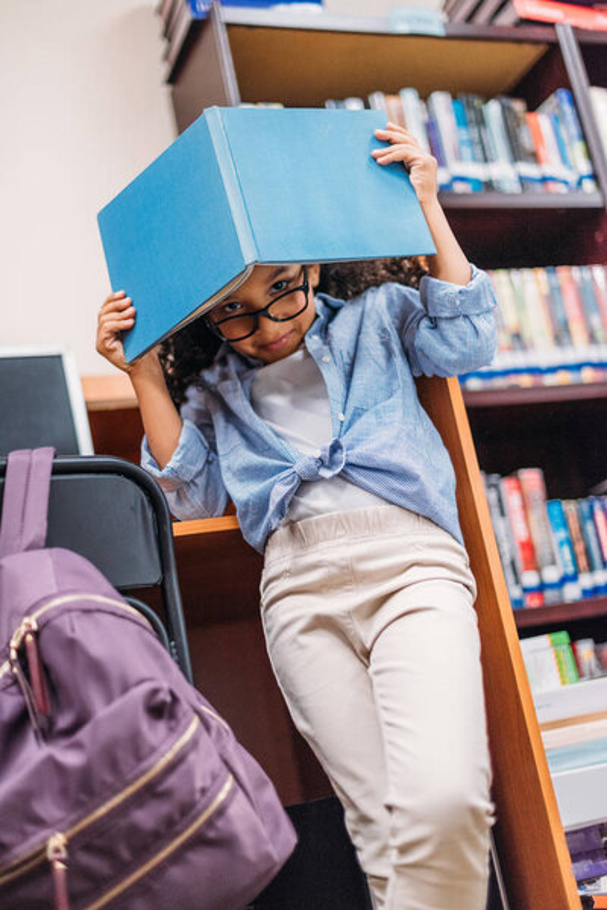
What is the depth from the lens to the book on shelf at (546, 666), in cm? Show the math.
Edge pixels: (542, 634), (556, 689)
Actual size across the view ≈ 10.4 cm
Size in the image = sqrt((556 - 542)^2 + (689 - 634)^2) = 57 px
Focal length ≈ 870 px
Depth = focal length * actual size / size in the image = 870 * 10.4 / 57 = 158.7 cm
